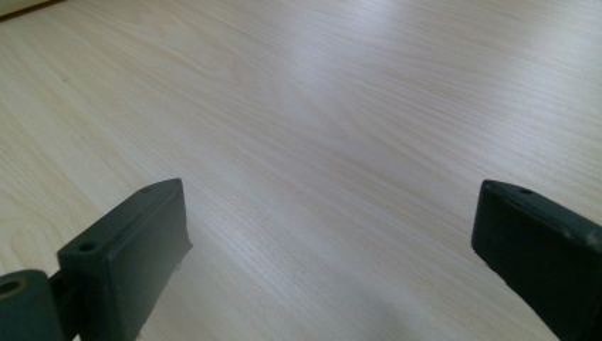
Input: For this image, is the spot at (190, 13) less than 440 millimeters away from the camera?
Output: yep
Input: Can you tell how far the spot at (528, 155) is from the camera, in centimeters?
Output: I'd estimate 19.4 centimeters.
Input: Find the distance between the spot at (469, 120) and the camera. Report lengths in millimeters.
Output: It's about 213 millimeters away.
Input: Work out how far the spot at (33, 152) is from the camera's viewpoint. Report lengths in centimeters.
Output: Close to 19.1 centimeters.
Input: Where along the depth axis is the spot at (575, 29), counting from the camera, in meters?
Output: It's about 0.286 meters away.
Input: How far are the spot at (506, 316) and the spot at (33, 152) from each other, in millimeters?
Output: 275 millimeters or so.
